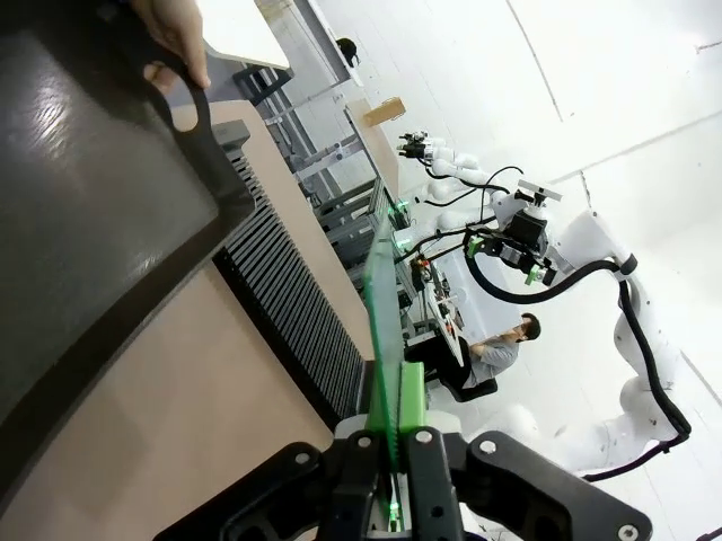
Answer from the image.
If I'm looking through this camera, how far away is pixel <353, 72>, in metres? about 2.709 metres
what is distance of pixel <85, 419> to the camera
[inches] about 8.7 inches
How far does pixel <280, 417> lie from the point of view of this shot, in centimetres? about 44.7 centimetres
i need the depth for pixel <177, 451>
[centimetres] about 29.0 centimetres
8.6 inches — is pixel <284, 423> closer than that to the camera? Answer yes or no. no
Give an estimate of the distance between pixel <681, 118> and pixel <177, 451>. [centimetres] about 516.8 centimetres
